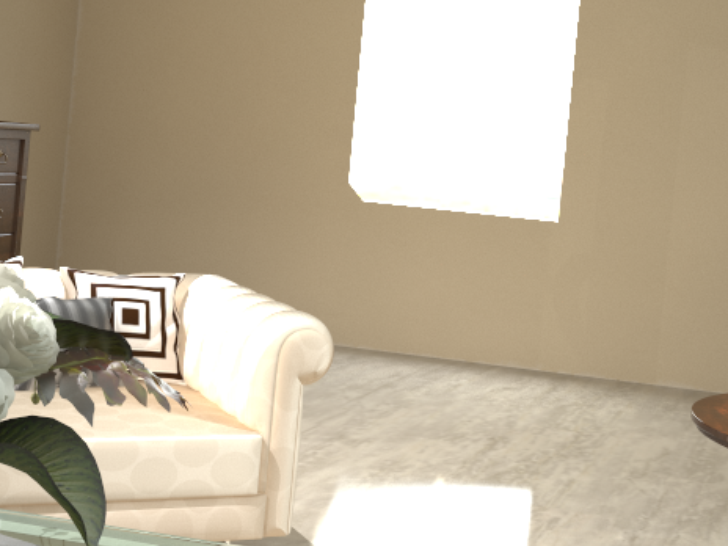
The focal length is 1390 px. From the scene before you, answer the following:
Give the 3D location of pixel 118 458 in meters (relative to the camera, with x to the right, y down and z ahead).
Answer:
(-0.40, 0.31, 2.40)

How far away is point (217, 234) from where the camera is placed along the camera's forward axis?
5.99 m

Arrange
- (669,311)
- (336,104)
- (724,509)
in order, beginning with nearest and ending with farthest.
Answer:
(724,509) → (669,311) → (336,104)

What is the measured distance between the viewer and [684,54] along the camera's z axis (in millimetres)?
5352

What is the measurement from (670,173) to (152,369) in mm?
3085

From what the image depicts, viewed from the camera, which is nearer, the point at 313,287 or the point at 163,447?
the point at 163,447

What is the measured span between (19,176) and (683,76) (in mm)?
2507

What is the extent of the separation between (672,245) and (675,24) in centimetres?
88

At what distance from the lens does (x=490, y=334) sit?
18.6ft

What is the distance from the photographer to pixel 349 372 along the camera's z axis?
17.2ft

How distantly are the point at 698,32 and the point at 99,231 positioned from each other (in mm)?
2682

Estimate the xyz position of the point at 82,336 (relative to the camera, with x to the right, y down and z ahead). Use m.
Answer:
(-0.33, 0.07, 1.70)

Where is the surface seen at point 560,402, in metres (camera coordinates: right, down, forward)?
(0.70, 0.46, 4.95)

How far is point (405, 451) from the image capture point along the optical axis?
400 centimetres

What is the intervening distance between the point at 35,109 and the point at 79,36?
1.41 ft

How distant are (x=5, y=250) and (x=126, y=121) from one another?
126 centimetres

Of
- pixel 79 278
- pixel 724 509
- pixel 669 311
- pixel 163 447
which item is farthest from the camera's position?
pixel 669 311

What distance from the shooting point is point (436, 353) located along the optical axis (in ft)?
18.8

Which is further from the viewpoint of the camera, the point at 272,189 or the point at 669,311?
the point at 272,189

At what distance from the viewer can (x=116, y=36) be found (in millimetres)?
6061

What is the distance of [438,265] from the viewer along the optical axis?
5.71 m

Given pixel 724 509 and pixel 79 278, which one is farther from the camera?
pixel 724 509

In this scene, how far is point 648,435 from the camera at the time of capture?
447cm
